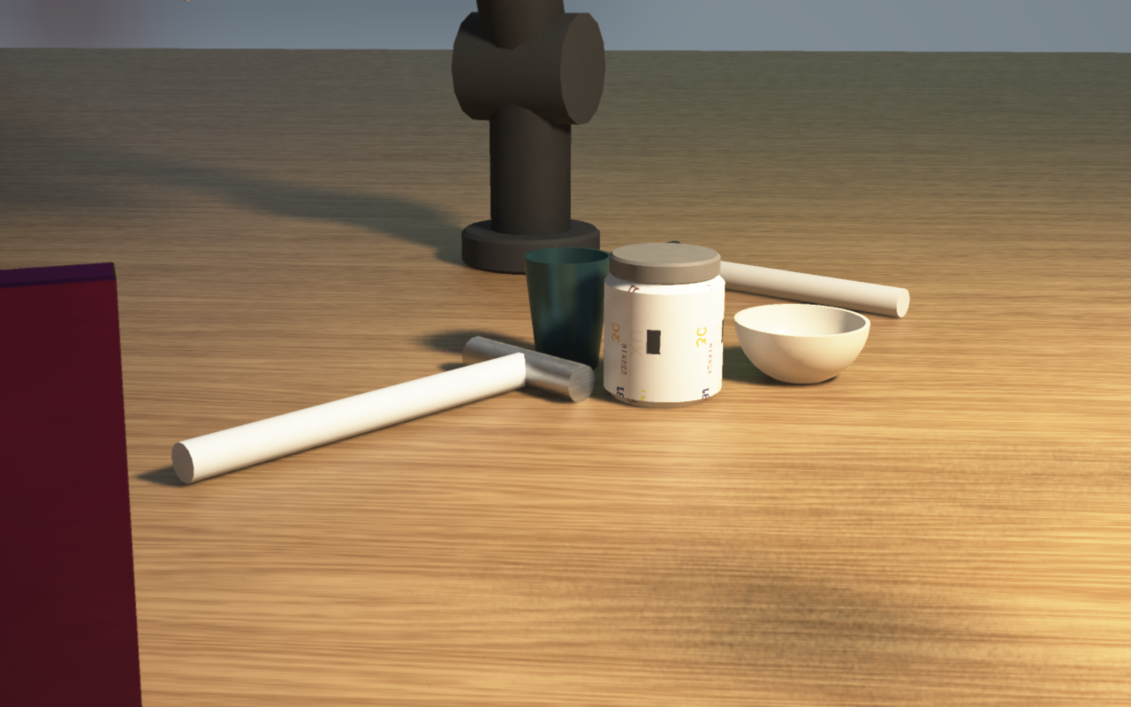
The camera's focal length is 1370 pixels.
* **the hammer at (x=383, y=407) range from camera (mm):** 881
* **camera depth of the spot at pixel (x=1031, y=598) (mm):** 652
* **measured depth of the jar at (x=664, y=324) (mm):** 917
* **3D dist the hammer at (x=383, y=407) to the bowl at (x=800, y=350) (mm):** 297
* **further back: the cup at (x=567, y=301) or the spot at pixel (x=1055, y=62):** spot at pixel (x=1055, y=62)
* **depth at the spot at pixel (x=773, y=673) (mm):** 582
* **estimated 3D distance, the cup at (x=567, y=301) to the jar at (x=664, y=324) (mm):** 106
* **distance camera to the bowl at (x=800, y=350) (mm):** 962
